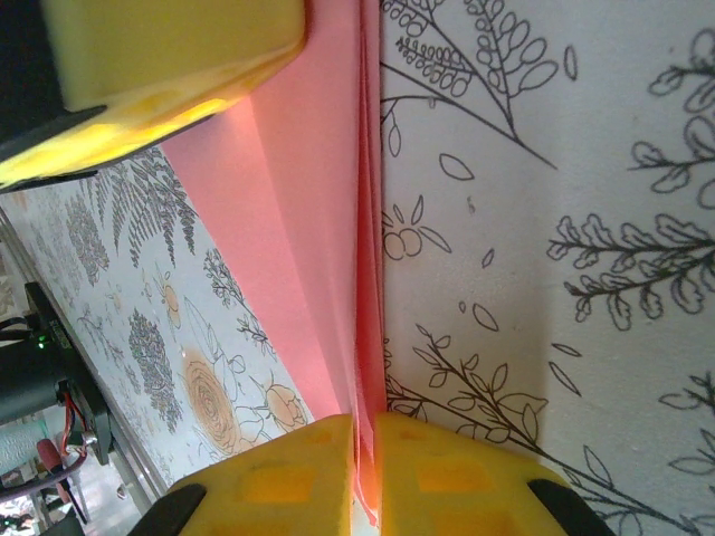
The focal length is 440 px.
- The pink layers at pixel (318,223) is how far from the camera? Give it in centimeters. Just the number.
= 8.8
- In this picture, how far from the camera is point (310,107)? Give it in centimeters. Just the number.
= 8.1
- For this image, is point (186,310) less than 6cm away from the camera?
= no
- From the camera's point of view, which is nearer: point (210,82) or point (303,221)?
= point (210,82)
